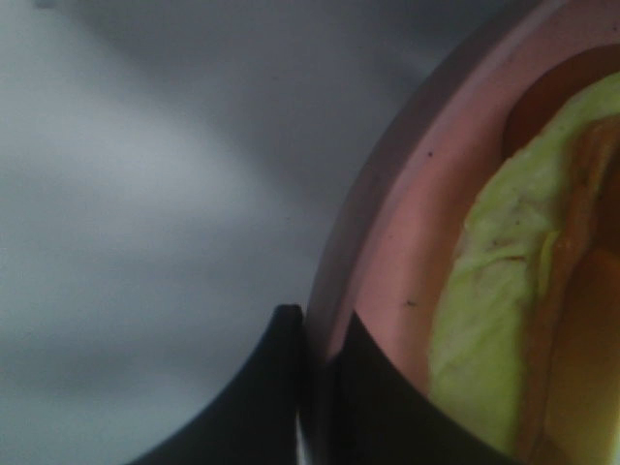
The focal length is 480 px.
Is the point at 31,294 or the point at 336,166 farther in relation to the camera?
the point at 336,166

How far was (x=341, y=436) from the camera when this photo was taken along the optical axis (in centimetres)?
8.3

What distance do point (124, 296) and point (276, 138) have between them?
0.331ft

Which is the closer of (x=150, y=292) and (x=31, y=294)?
(x=31, y=294)

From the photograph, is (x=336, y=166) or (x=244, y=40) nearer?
(x=244, y=40)

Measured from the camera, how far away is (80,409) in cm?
22.4

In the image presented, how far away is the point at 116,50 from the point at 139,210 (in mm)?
65

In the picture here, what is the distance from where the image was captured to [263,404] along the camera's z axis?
2.93 inches

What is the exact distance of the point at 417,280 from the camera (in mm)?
116

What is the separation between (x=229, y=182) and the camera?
8.96 inches

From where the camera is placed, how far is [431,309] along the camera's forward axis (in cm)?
12.0

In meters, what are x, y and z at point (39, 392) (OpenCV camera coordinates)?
(-0.117, 0.077, 0.212)

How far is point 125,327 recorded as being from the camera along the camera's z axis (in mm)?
223

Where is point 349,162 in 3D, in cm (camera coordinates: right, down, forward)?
(2.1, -2.8, 25.9)

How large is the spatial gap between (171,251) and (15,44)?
0.330ft

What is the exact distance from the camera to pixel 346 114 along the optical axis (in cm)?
24.9

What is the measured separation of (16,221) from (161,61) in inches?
3.30

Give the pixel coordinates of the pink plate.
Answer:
(387, 242)
